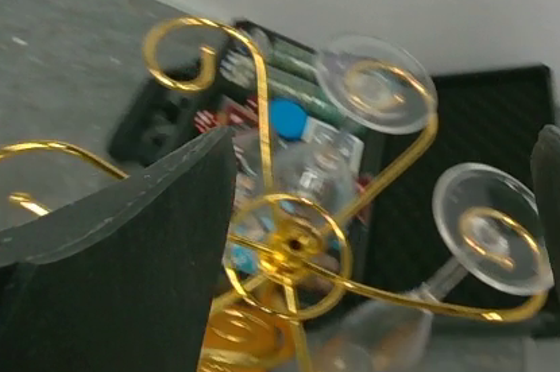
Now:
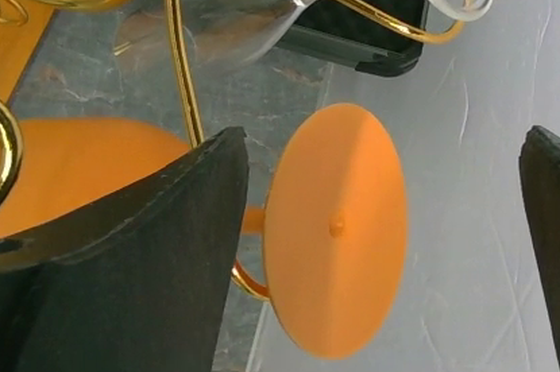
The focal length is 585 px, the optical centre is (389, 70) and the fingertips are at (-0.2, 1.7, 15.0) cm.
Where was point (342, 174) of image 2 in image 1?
out of view
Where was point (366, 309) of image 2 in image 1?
out of view
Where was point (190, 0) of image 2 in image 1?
[352, 328]
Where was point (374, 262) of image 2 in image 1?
out of view
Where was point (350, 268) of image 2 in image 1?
out of view
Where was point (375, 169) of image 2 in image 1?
out of view
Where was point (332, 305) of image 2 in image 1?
out of view
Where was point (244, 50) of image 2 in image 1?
[401, 358]
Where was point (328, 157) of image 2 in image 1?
out of view
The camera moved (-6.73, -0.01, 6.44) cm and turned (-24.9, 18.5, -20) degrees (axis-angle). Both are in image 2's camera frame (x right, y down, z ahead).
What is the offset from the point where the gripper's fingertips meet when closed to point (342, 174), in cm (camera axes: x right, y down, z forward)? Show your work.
Same point in image 1: out of view, so can't triangulate
Depth ≈ 17.9 cm
Right of the camera = (x - centre x) · depth / focal length = (342 - 389) · 17.9 / 585 = -1.4 cm
Down from the camera = (y - centre y) · depth / focal length = (174 - 70) · 17.9 / 585 = 3.2 cm
From the fingertips = (right, down, depth) - fingertips = (-1.4, 3.2, 17.9) - (-0.2, 1.7, 15.0) = (-1.2, 1.5, 2.9) cm
Between the fingers? no
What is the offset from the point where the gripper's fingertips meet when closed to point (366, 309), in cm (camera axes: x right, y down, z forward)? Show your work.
Same point in image 1: out of view, so can't triangulate
Depth ≈ 18.4 cm
Right of the camera = (x - centre x) · depth / focal length = (366 - 389) · 18.4 / 585 = -0.7 cm
Down from the camera = (y - centre y) · depth / focal length = (309 - 70) · 18.4 / 585 = 7.5 cm
From the fingertips = (right, down, depth) - fingertips = (-0.7, 7.5, 18.4) - (-0.2, 1.7, 15.0) = (-0.5, 5.8, 3.4) cm
Between the fingers? no
